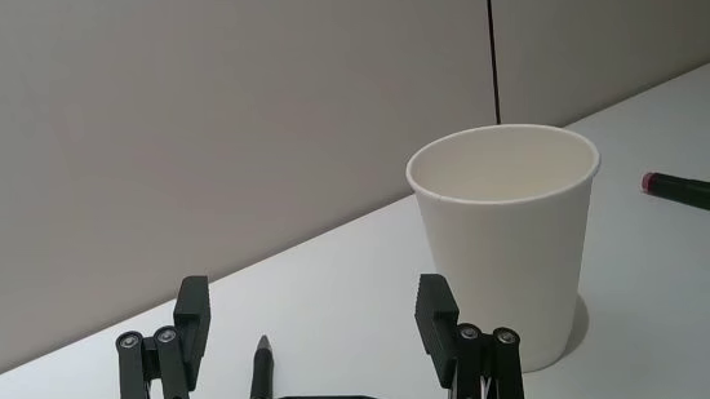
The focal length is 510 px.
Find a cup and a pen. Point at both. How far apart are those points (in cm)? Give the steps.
Cup: pixel (524, 255), depth ≈ 22.7 cm
Pen: pixel (691, 191), depth ≈ 35.4 cm
Gap in the image plane ≈ 17.8 cm
Depth gap = 35.4 − 22.7 = 12.7 cm
Distance = √(gap in the image plane² + depth gap²) = √(17.8² + 12.7²) = 21.9 cm
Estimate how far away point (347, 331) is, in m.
0.332
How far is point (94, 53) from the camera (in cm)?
33.6
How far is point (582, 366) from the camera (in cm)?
26.3
